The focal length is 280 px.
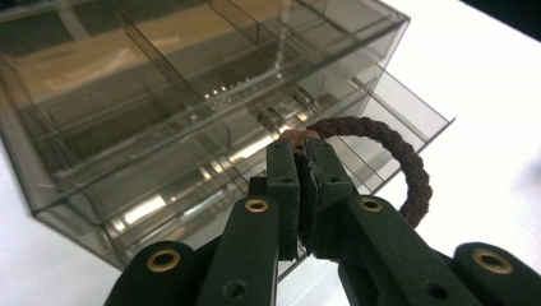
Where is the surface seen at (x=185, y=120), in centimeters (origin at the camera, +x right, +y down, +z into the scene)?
(-3.7, -1.4, 12.0)

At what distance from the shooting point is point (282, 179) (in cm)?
8.1

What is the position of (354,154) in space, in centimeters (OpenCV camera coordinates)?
(7.5, 0.2, 25.1)

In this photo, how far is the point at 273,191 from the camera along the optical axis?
7.8 cm

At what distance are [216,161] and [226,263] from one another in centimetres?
10.3

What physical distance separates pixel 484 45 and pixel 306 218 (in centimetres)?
44.1

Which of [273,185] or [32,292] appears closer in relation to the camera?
[273,185]

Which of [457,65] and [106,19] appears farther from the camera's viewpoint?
[457,65]

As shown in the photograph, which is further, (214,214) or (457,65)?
(457,65)

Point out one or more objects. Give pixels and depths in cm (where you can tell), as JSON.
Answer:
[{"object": "brown hair tie", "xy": [410, 161]}, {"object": "pulled-out bottom drawer", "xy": [410, 121], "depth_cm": 22.2}]

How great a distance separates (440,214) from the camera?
0.23 m

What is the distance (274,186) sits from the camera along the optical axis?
0.255 ft

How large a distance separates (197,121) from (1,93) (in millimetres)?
84

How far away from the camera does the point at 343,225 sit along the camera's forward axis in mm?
77

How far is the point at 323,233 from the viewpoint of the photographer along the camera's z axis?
0.08 metres

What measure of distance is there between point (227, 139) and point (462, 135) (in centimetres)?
25.5

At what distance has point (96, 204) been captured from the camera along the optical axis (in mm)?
112

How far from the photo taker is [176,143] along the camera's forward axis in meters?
0.12
